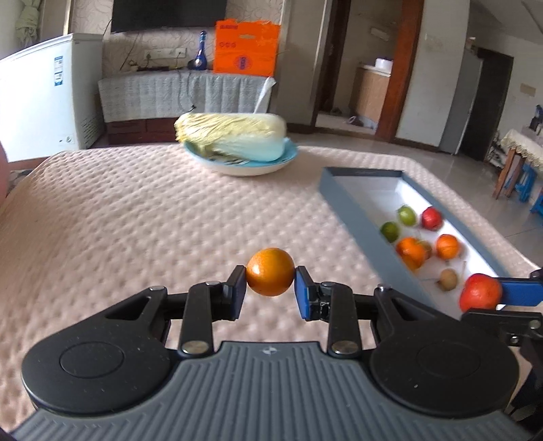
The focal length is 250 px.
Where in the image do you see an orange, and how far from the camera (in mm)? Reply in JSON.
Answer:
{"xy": [270, 276], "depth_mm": 138}

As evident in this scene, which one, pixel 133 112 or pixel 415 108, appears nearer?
pixel 133 112

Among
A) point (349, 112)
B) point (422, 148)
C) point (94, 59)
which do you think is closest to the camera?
point (94, 59)

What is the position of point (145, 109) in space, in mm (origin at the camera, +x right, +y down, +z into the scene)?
(-852, -702, 1477)

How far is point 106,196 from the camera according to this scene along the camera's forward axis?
1.016ft

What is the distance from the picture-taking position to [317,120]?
2.720 m

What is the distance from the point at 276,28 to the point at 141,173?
1.438m

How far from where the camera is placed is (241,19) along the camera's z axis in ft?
5.122

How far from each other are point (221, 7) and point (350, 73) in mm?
2270

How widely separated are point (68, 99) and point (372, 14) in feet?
12.093

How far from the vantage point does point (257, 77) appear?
4.884 ft

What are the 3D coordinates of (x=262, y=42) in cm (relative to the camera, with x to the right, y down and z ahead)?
(-5.0, -108.5, 135.0)

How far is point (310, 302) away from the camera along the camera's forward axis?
103 millimetres

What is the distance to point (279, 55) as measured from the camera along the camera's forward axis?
5.790 feet

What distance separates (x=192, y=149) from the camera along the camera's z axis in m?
0.405

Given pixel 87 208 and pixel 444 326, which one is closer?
pixel 444 326

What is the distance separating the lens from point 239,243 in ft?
0.905

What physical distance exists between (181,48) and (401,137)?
2.387m
